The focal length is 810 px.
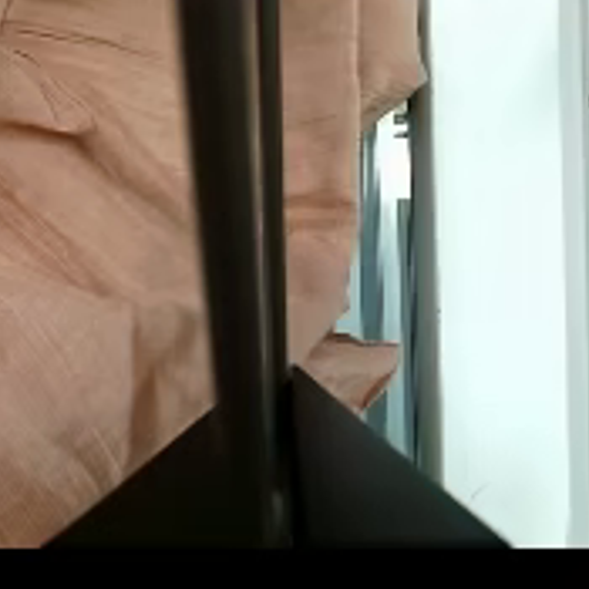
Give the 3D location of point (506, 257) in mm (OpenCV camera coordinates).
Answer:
(88, -15, 338)

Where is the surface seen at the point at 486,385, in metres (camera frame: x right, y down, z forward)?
(0.079, 0.037, 0.338)

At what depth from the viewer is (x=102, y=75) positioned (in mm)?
207

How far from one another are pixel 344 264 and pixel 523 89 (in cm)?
15.1

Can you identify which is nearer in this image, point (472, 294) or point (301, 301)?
point (301, 301)

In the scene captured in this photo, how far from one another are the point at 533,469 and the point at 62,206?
239 millimetres

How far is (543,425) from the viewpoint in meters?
0.35

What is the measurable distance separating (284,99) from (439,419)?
0.504 ft

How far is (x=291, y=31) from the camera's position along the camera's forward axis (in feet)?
0.80

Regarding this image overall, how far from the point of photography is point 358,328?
1.033 ft

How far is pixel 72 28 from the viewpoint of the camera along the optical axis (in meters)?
0.20

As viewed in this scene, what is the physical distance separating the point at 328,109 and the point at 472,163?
0.340ft

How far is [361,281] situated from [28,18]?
0.530 feet

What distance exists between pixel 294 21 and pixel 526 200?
144 mm

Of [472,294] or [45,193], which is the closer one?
[45,193]

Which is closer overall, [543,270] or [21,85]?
[21,85]

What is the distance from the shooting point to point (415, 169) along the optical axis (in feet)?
1.05

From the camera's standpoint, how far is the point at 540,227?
13.54 inches

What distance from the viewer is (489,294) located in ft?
1.10

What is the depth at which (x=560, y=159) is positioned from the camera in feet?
1.14

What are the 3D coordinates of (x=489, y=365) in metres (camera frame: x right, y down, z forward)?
(0.080, 0.029, 0.338)
